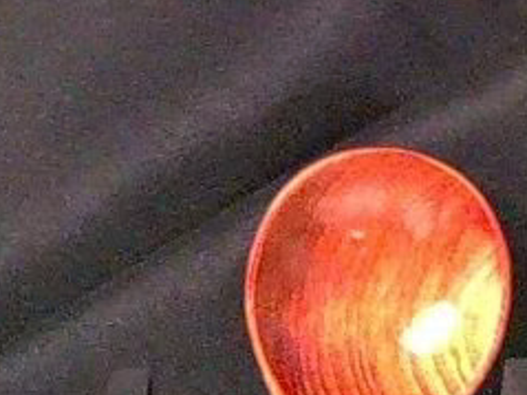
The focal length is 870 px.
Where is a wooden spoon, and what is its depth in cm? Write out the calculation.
Pixel: (382, 263)
Edges: (263, 374), (504, 330)
Apparent size = √((504 - 263)² + (374 - 330)²) = 245 px
True size ≈ 5.7 cm
Distance = focal length × true size / apparent size = 870 × 5.7 / 245 = 20.2 cm
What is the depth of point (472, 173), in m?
0.238
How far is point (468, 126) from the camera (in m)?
0.244
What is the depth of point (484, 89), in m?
0.248
